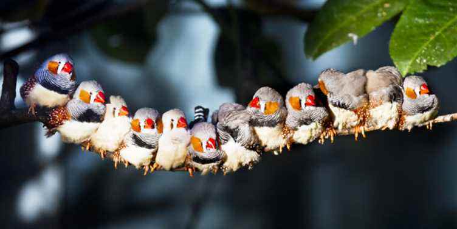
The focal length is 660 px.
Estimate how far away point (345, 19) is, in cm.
78.2
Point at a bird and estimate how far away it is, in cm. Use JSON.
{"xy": [346, 98], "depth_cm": 69.8}
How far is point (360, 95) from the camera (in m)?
0.702
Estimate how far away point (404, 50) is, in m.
0.682
